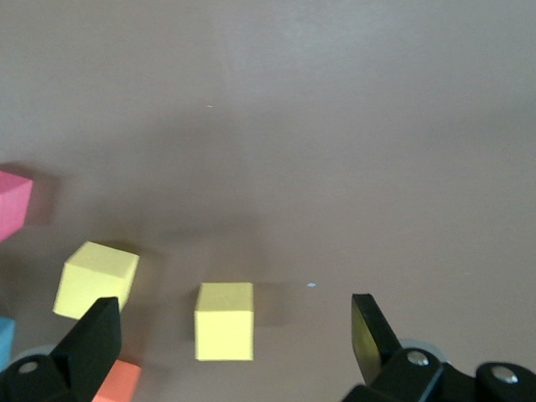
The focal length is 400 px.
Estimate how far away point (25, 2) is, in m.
0.412
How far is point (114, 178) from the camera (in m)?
0.452
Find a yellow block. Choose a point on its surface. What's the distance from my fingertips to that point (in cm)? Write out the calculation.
Where the fingertips would meet: pixel (236, 302), depth ≈ 16.4 cm
Yellow block: pixel (224, 321), depth ≈ 42.9 cm
Forward = object depth - fingertip depth = 42.9 - 16.4 = 26.5 cm
Right of the fingertips ≈ -3.0 cm
Down from the fingertips ≈ 11.8 cm
Distance = √(forward² + right² + down²) = √(26.5² + (-3.0)² + 11.8²) = 29.2 cm
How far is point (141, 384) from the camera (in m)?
0.506
